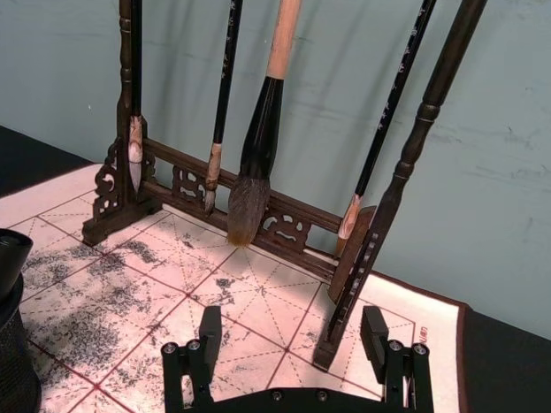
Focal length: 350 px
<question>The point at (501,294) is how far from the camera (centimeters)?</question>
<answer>37.2 centimeters</answer>
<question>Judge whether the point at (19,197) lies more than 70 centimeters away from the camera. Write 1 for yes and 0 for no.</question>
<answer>0</answer>
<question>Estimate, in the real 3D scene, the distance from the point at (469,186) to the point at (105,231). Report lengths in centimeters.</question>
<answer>36.7 centimeters</answer>
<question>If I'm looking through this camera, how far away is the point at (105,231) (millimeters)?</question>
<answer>353 millimeters</answer>
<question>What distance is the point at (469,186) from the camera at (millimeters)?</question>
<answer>342 millimeters</answer>
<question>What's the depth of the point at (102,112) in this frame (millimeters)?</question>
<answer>460 millimeters</answer>
